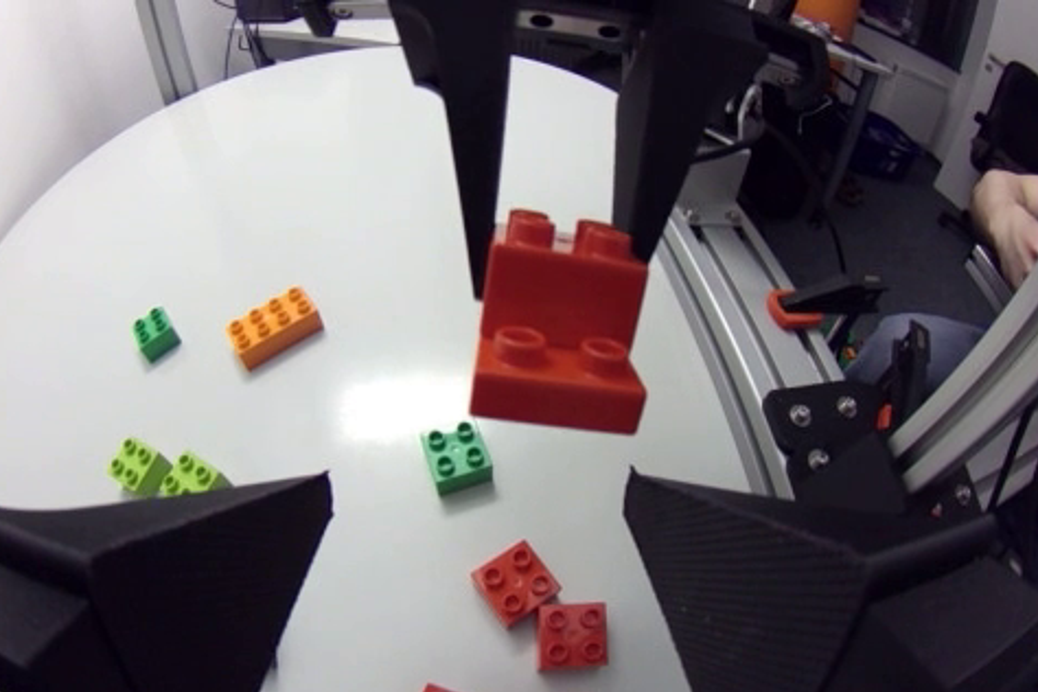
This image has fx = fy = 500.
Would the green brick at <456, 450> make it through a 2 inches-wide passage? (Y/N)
Y
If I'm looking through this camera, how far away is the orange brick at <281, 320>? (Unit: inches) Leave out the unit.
12.5
